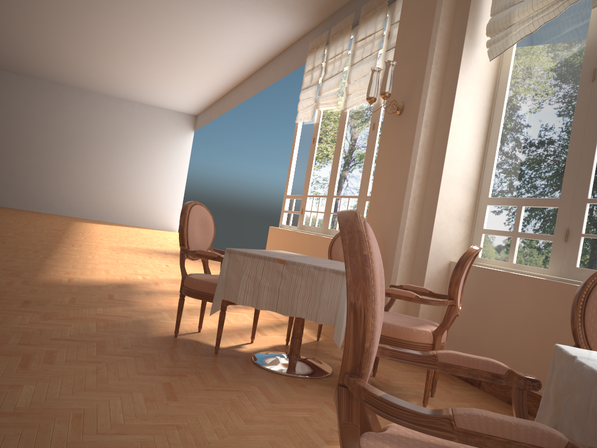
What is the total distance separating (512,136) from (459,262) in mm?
1453

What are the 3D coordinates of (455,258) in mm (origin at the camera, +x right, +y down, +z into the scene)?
(1188, 211, 3924)

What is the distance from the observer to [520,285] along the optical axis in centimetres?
325

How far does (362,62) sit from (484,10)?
2.30m

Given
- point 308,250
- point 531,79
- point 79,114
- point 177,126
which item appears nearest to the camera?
point 531,79

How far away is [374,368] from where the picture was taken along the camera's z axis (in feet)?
10.9

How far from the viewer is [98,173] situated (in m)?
16.5

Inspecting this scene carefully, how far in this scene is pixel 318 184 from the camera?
22.5 ft

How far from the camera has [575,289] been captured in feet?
9.47

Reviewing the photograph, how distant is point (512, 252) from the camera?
3.55 m

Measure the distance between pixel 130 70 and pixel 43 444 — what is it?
1247cm

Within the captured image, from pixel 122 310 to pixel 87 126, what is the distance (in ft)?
45.5

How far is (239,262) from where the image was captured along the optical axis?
3.02 metres

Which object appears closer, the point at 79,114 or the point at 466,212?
the point at 466,212

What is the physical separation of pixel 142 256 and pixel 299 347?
554 cm

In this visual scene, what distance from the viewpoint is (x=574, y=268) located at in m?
3.08

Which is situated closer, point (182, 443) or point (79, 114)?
point (182, 443)

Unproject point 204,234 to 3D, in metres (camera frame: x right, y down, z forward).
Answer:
(-0.67, 0.03, 3.66)

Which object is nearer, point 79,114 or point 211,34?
point 211,34

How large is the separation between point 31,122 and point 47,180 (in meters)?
1.80

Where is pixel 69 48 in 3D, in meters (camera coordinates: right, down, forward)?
(-5.21, -4.12, 11.73)

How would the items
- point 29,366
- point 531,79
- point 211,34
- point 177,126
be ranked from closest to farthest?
1. point 29,366
2. point 531,79
3. point 211,34
4. point 177,126

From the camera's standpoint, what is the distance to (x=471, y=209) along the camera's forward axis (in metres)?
3.95
